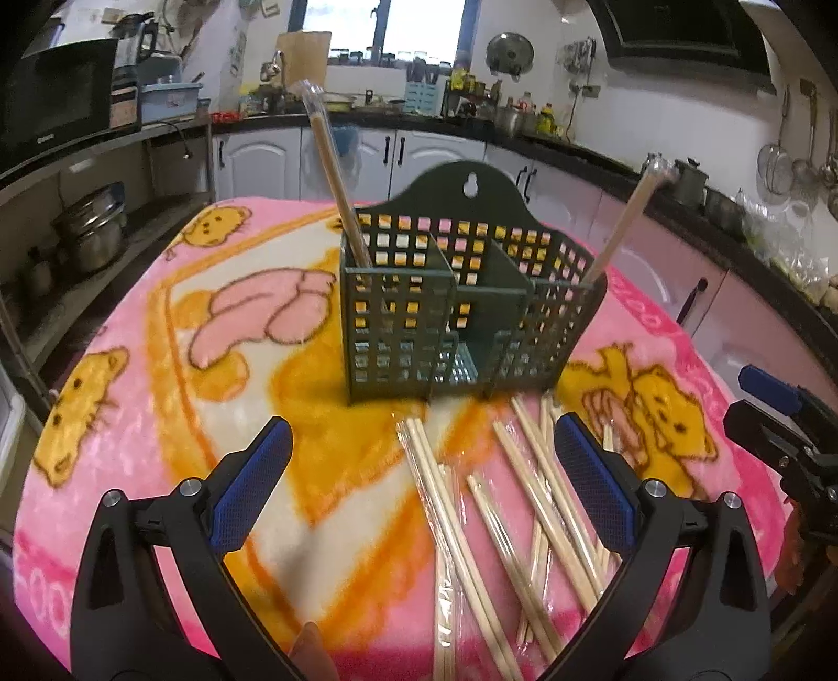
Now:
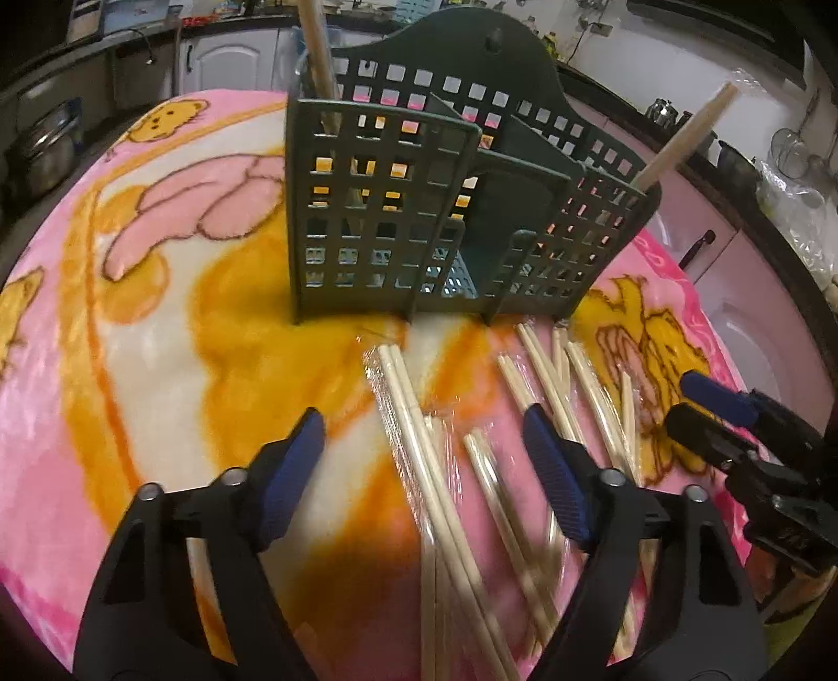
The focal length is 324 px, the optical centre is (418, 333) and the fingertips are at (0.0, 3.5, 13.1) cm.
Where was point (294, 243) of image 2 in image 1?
[347, 356]
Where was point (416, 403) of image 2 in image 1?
[433, 456]
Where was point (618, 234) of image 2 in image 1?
[579, 321]
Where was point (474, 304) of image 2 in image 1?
[476, 386]
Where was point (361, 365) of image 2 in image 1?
[395, 432]
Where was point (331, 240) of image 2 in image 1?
[371, 352]
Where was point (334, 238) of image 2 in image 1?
[373, 351]
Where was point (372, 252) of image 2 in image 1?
[398, 358]
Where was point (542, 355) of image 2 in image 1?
[529, 420]
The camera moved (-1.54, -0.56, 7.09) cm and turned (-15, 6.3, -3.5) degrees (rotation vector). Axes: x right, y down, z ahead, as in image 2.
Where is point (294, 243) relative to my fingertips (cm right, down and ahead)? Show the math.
Match in image 1: (347, 356)
Lens distortion: too large to triangulate
Depth by eye: about 12.0 cm
Right of the camera: about -5.0 cm
Down from the camera: about -3.6 cm
Offset = (right, down, depth) - fingertips = (-5.0, -3.6, 12.0) - (0.0, 3.5, 13.1) = (-5.0, -7.1, -1.1) cm
Between the fingers? no
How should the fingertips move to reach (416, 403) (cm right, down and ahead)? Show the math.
Match in image 1: (433, 456)
Lens distortion: too large to triangulate
Depth by eye: about 13.5 cm
Right of the camera = (x - centre x) * depth / focal length = (416 - 418) * 13.5 / 324 = -0.1 cm
Down from the camera = (y - centre y) * depth / focal length = (403 - 333) * 13.5 / 324 = 2.9 cm
Offset = (right, down, depth) - fingertips = (-0.1, 2.9, 13.5) - (0.0, 3.5, 13.1) = (-0.1, -0.6, 0.4) cm
Between the fingers? maybe
